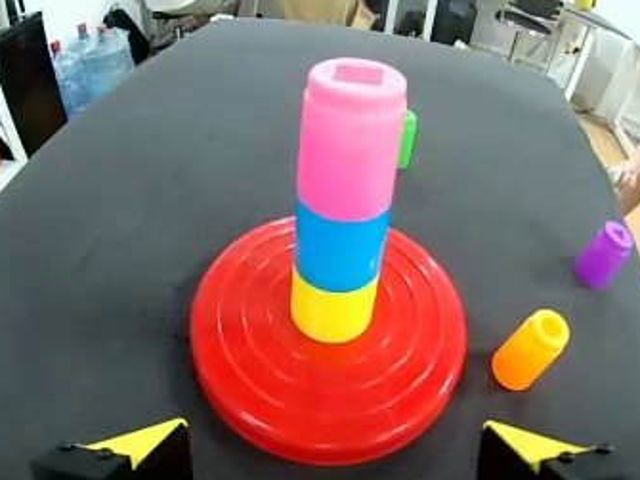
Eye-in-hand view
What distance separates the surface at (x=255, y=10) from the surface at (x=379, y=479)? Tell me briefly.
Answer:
Approximately 2.44 metres.
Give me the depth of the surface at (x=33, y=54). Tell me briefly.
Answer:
The surface at (x=33, y=54) sits about 1.27 metres away.
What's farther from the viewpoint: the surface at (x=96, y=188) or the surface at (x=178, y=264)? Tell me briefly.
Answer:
The surface at (x=96, y=188) is the farther one.
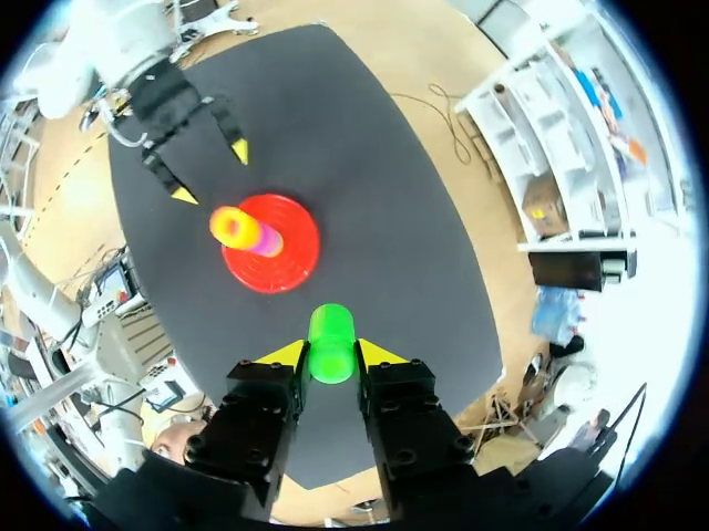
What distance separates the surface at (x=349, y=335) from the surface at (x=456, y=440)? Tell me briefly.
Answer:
Approximately 0.08 metres.
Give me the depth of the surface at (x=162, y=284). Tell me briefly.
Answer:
The surface at (x=162, y=284) sits about 0.37 metres away.
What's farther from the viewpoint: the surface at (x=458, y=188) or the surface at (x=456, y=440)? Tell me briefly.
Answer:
The surface at (x=458, y=188) is the farther one.
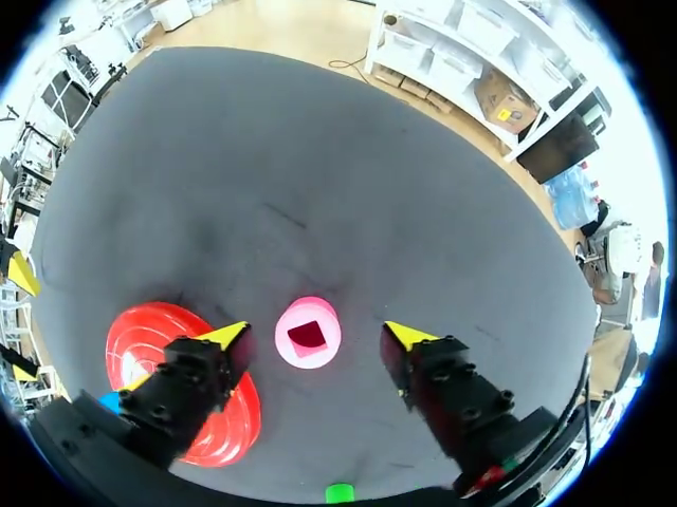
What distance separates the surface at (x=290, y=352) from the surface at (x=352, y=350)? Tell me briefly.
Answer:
Approximately 0.07 metres.
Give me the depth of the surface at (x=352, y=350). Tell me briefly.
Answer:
The surface at (x=352, y=350) sits about 0.15 metres away.
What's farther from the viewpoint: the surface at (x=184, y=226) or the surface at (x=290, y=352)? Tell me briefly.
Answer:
The surface at (x=184, y=226) is the farther one.
